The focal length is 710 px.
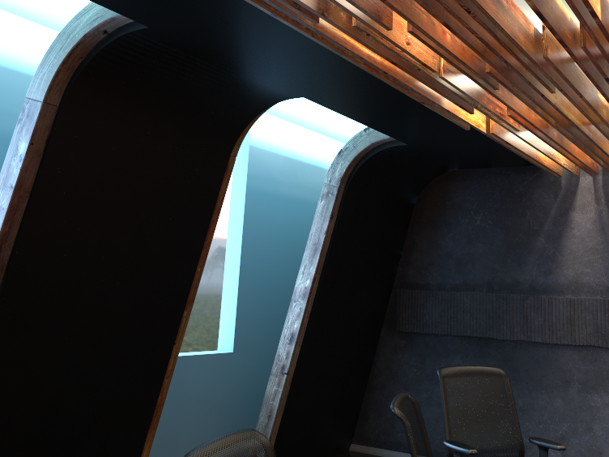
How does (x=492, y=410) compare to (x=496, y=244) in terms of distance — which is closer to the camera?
(x=492, y=410)

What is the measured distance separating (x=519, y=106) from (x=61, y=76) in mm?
2955

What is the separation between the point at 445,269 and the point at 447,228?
0.45 meters

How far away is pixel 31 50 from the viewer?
5.33 meters

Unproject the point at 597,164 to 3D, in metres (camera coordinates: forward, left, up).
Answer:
(6.85, -2.87, 0.62)

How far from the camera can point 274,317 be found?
795 centimetres

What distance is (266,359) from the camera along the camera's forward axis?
786 centimetres

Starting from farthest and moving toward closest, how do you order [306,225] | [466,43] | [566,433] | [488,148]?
[306,225] > [566,433] > [488,148] > [466,43]

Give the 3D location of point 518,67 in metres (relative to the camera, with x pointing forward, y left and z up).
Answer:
(3.86, -1.20, 0.89)

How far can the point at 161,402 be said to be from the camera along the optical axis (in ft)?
18.4

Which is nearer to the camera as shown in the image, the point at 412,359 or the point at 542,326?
the point at 542,326

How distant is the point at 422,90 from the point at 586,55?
41.6 inches

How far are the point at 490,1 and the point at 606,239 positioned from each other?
15.1 ft

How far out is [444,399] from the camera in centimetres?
489

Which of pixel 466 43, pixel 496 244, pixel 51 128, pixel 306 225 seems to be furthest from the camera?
pixel 306 225

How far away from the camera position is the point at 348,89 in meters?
4.81

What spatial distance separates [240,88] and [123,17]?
1.19 metres

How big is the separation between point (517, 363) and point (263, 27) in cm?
498

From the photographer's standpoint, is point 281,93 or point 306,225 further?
point 306,225

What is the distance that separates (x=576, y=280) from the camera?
23.3 ft

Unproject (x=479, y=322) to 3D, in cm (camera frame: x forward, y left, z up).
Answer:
(760, -183, -96)

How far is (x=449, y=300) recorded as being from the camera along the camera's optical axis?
7.80m

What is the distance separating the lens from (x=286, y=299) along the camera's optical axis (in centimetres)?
815
